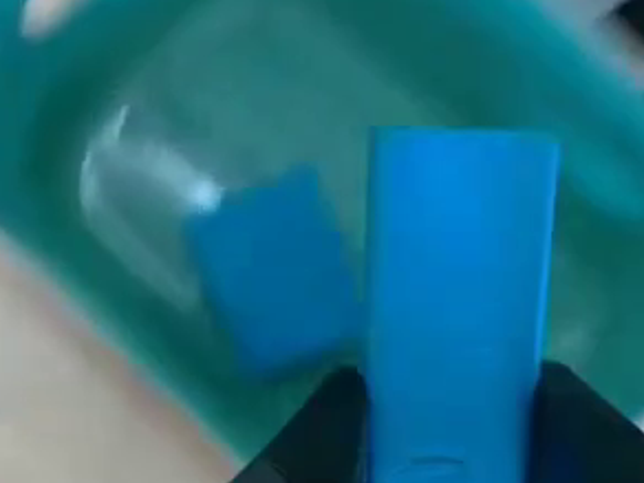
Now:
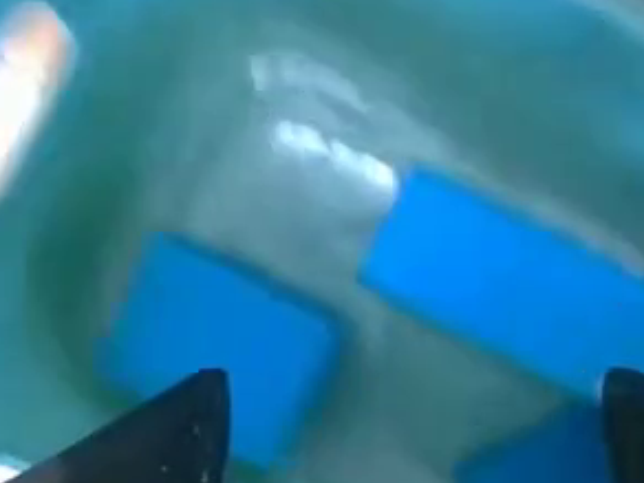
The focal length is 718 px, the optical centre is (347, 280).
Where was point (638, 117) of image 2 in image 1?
[554, 112]
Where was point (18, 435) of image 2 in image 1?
[21, 237]
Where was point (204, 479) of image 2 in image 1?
on the gripper
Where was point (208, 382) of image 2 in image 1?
on the gripper
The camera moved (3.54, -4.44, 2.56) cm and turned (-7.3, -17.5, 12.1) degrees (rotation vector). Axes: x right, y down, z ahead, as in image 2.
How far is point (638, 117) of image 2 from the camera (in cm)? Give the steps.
Same point in image 1: (554, 112)
Lens distortion: small
Corrected for the turn = (554, 112) rotated by (7.3, 17.5, -12.1) degrees = (777, -96)
Shift in y = -96 − 117 = -213 px
Pixels from centre = -96 − 280 = -376 px
Depth = (focal length × move down − pixels from centre × move ahead) ÷ shift = (718 × (-4.44) − (-376) × 2.56) ÷ (-213) = (-3187.92 − (-962.56)) ÷ (-213) = -2225.36 ÷ (-213) = 10.4 cm
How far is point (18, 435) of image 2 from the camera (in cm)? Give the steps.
Same point in image 1: (21, 237)
Lens distortion: small
Corrected for the turn = (21, 237) rotated by (7.3, 17.5, -12.1) degrees = (246, 194)
Shift in y = 194 − 435 = -241 px
Pixels from centre = 194 − 280 = -86 px
Depth = (focal length × move down − pixels from centre × move ahead) ÷ shift = (718 × (-4.44) − (-86) × 2.56) ÷ (-241) = (-3187.92 − (-220.16)) ÷ (-241) = -2967.76 ÷ (-241) = 12.3 cm
